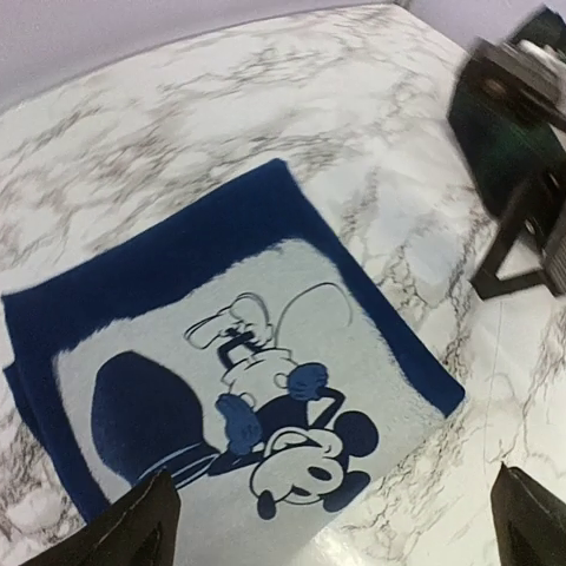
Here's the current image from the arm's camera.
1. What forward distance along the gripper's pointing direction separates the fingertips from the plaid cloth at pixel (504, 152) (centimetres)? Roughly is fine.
Roughly 29 cm.
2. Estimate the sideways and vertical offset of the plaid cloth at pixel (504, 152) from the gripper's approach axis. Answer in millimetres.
Right 158 mm, up 66 mm.
